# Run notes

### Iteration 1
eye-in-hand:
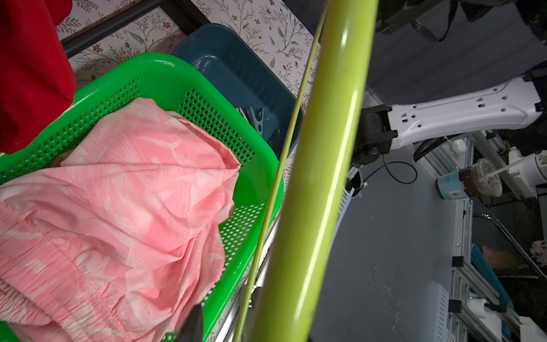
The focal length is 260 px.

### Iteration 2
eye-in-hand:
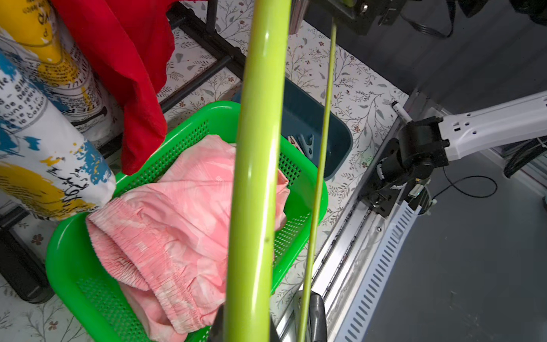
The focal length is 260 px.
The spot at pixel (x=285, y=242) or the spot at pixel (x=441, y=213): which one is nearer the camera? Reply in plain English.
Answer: Of the spot at pixel (x=285, y=242) and the spot at pixel (x=441, y=213), the camera is closer to the spot at pixel (x=285, y=242).
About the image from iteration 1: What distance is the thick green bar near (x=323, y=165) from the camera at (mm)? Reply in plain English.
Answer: The z-distance from the camera to the thick green bar near (x=323, y=165) is 61 mm.
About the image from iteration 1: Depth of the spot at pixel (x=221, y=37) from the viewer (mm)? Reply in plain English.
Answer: The range from the camera to the spot at pixel (x=221, y=37) is 457 mm.
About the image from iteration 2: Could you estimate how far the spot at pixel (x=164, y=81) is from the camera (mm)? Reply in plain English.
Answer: The photo places the spot at pixel (x=164, y=81) at a depth of 482 mm.
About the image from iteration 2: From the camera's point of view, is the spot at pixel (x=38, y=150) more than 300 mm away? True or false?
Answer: False.
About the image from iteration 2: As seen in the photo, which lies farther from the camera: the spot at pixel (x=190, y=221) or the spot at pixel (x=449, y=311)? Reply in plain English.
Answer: Depth comparison of the spot at pixel (x=190, y=221) and the spot at pixel (x=449, y=311): the farther is the spot at pixel (x=449, y=311).
